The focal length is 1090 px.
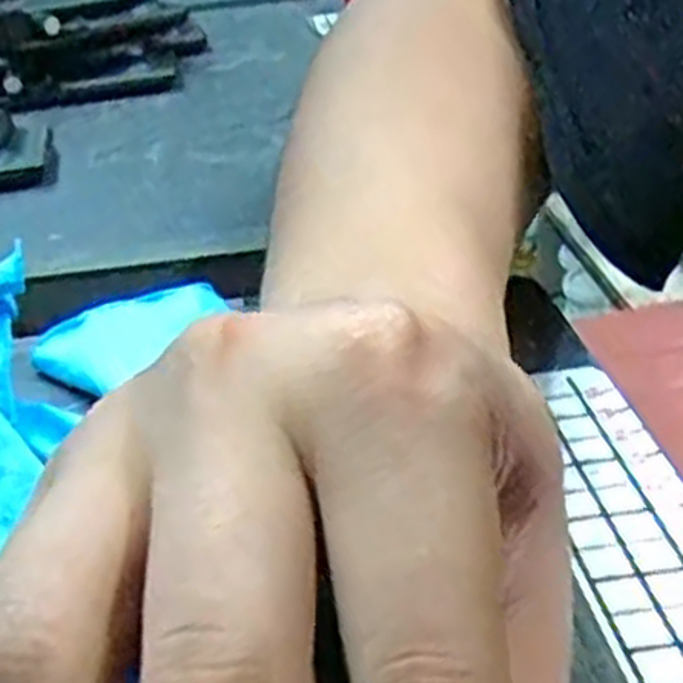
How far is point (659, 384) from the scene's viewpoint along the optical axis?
1.175m

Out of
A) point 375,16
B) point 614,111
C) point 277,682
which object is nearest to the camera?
point 277,682

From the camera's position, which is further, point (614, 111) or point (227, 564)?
point (614, 111)

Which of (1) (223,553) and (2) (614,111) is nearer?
(1) (223,553)

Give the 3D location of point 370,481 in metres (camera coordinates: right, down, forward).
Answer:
(0.004, 0.017, 0.135)

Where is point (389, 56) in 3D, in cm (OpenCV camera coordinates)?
(1.5, -9.0, 34.9)

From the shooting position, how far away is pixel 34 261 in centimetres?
38.5

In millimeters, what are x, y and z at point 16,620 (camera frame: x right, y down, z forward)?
(-39, 33, 127)

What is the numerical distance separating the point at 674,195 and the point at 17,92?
374mm

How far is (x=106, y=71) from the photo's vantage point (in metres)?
0.584

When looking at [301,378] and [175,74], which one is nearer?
[301,378]

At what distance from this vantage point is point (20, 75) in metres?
0.576

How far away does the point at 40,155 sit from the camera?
1.592 ft

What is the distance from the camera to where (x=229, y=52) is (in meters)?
0.658

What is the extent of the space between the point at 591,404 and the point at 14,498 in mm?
143

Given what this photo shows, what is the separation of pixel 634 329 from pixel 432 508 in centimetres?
108.3

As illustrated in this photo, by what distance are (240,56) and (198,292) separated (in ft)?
1.140

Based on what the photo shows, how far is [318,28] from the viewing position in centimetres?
71.3

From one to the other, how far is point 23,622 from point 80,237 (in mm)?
299

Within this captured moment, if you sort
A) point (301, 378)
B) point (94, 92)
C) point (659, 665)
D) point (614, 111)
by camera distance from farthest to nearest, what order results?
point (94, 92)
point (614, 111)
point (659, 665)
point (301, 378)

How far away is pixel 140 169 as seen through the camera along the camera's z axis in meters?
0.476

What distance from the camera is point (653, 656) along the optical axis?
204 millimetres
